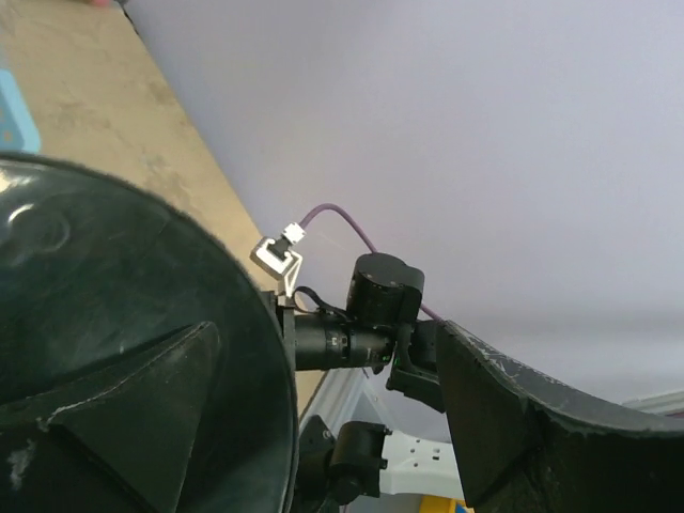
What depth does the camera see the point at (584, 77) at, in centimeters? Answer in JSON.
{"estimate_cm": 54.7}
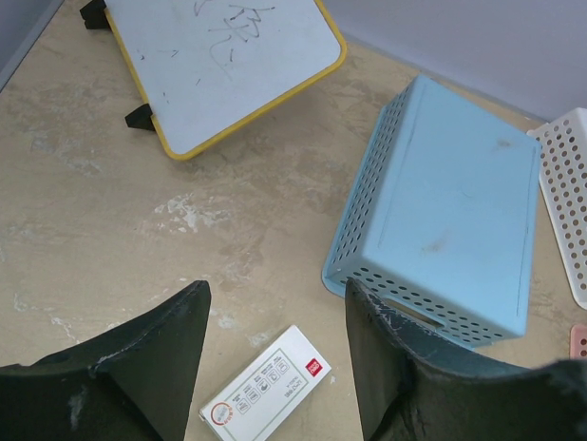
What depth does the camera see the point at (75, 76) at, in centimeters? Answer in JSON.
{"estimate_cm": 41.6}
